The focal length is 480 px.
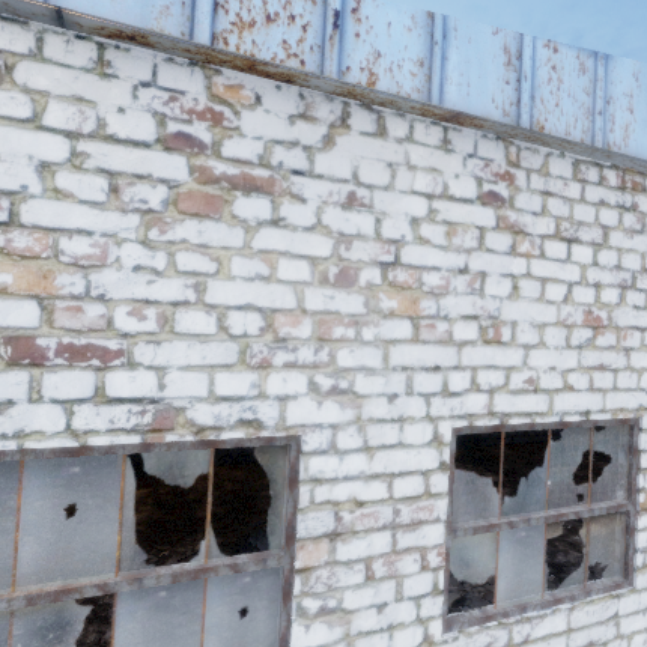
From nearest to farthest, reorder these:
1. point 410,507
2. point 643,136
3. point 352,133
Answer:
point 352,133, point 410,507, point 643,136

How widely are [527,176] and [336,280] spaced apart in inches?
102

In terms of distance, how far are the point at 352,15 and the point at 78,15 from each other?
7.05 feet

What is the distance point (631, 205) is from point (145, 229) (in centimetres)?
564

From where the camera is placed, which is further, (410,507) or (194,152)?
(410,507)

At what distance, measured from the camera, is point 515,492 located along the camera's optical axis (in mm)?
12263

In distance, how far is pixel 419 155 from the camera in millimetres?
4681

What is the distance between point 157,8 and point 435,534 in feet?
17.2

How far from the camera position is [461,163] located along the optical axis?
4.86m

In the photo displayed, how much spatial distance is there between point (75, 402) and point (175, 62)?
2.78 m

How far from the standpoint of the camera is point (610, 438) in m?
16.9

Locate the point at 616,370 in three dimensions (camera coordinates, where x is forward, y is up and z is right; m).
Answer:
(5.77, -0.57, 3.59)

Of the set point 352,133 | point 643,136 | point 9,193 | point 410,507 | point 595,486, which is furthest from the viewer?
point 595,486

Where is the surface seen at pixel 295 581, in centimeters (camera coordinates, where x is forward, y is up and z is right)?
(441, -228, -23)

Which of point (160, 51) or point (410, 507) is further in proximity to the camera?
point (410, 507)

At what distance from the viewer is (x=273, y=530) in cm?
920

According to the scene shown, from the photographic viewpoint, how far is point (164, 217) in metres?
3.88

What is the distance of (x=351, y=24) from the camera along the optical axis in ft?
13.3

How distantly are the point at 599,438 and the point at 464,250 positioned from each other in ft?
52.1

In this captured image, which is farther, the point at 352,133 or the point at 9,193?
the point at 352,133

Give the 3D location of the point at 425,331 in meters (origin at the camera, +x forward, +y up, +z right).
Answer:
(4.78, -0.07, 1.03)

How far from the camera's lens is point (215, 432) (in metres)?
4.10

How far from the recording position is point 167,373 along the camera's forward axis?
3.95m
